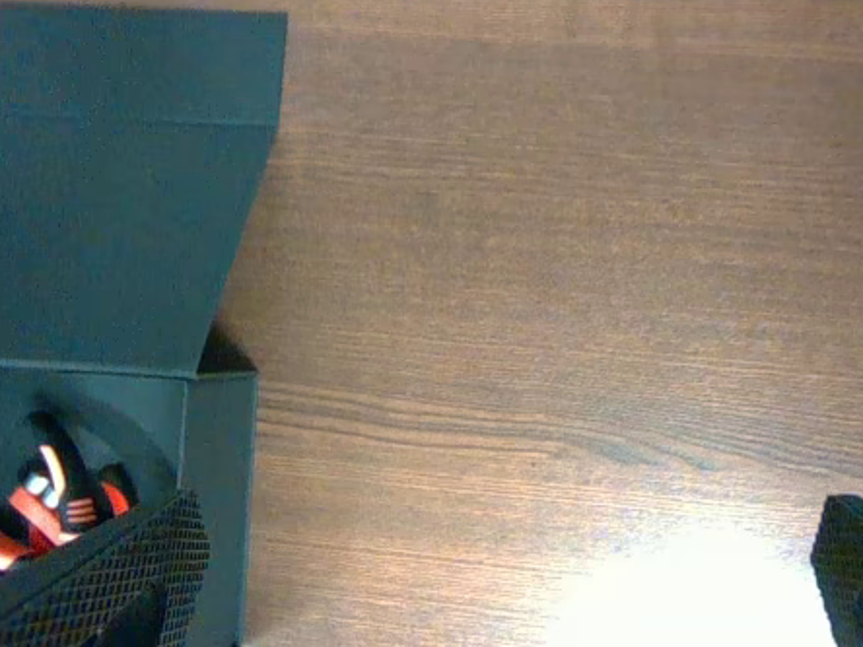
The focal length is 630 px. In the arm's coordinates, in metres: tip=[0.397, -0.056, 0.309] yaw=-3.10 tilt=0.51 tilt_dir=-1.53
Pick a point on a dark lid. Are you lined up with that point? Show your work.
Dark lid: at (69, 255)
Where the gripper would land: (513, 389)
Gap right in the picture ~ -0.264 m
Gap up in the picture ~ 0.081 m
Picture right, in the arm's axes = (cos(yaw), sin(yaw)) = (cos(-3.10), sin(-3.10)) = (-0.999, -0.042)
Picture up, in the arm's axes = (-sin(yaw), cos(yaw)) = (0.042, -0.999)
Move = gap right * picture right + gap up * picture up = -0.264 * (-0.999, -0.042) + 0.081 * (0.042, -0.999) = (0.267, -0.070) m
New position = tip + move = (0.397, -0.056) + (0.267, -0.070) = (0.664, -0.126) m
Length of the move = sqrt(0.267**2 + (-0.070)**2) = 0.276 m
Lined up (within 0.02 m)? 0.276 >= 0.02, so no
